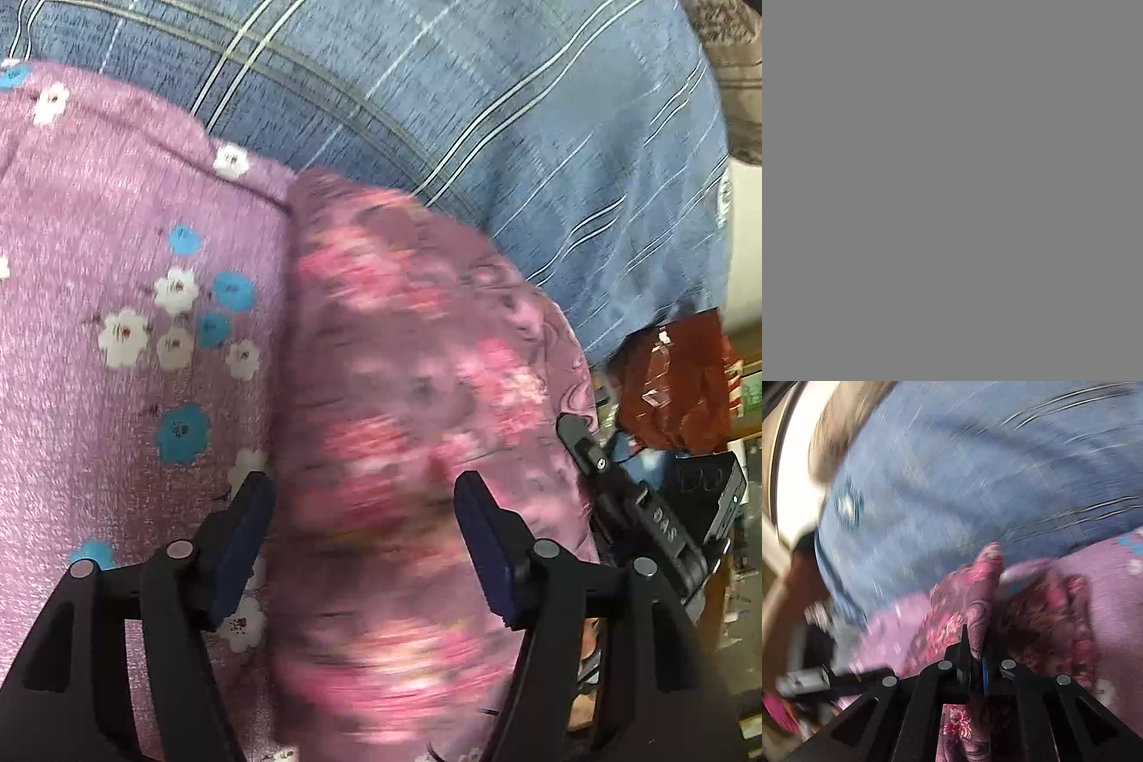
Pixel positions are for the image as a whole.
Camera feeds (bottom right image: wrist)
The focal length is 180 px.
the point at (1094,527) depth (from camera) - 14 cm
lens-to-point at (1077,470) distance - 12 cm
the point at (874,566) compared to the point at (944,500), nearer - the point at (944,500)
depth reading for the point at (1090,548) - 16 cm
